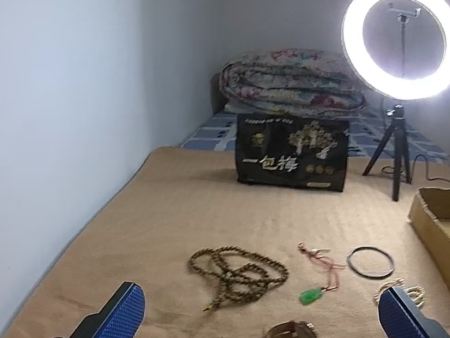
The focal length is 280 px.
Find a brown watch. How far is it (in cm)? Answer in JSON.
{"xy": [304, 332], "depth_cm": 27.4}
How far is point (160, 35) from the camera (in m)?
0.67
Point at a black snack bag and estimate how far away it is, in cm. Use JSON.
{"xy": [286, 151], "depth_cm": 57.4}
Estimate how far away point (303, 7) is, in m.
1.35
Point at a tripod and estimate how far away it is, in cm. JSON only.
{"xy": [396, 127], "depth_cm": 54.9}
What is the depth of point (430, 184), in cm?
62.9
